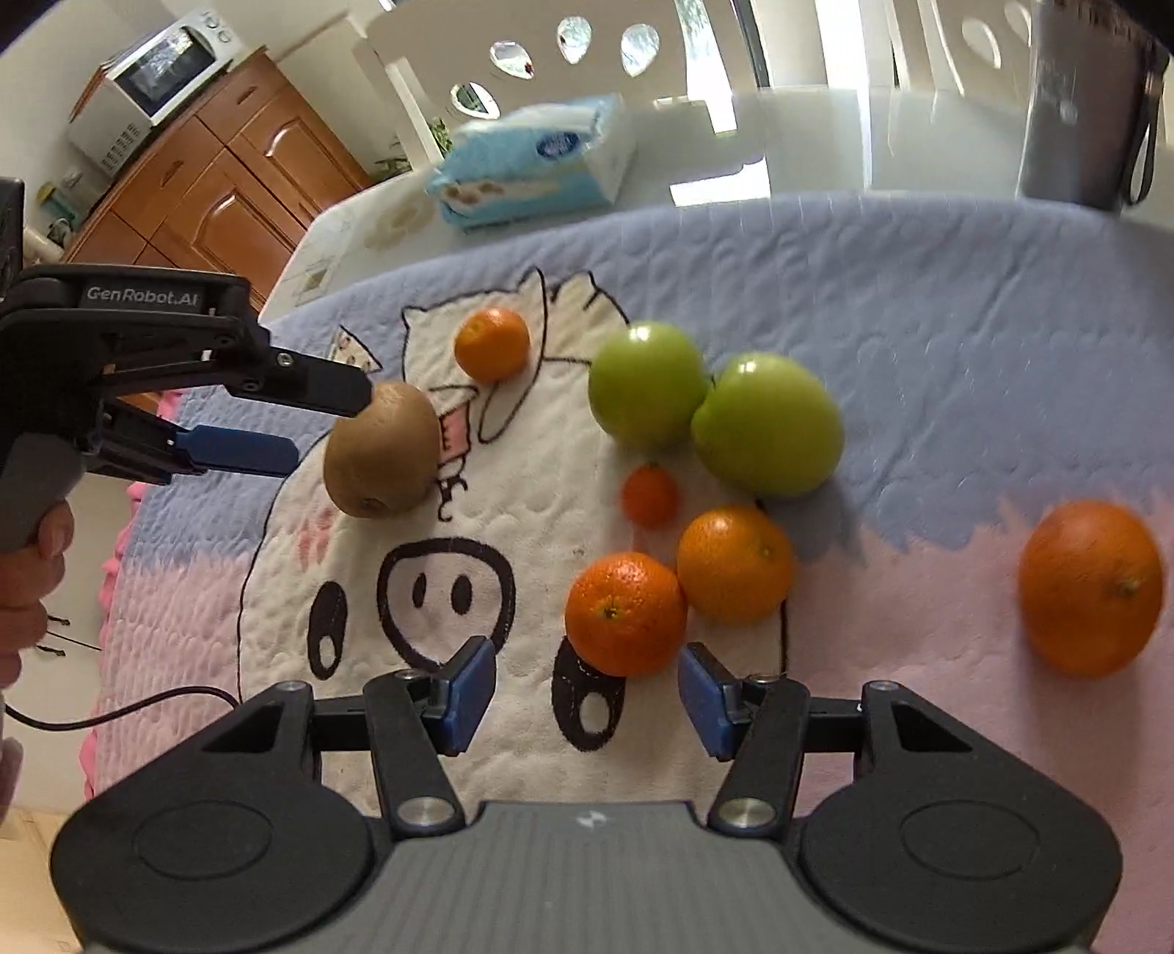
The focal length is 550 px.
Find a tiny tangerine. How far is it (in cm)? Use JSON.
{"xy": [648, 494], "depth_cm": 19.7}
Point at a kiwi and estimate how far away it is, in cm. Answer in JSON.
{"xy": [382, 458], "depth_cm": 22.2}
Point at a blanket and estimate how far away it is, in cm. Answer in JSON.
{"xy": [953, 293], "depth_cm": 19.0}
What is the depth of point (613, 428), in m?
0.20
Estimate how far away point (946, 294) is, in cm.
19.1
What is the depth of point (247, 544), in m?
0.28
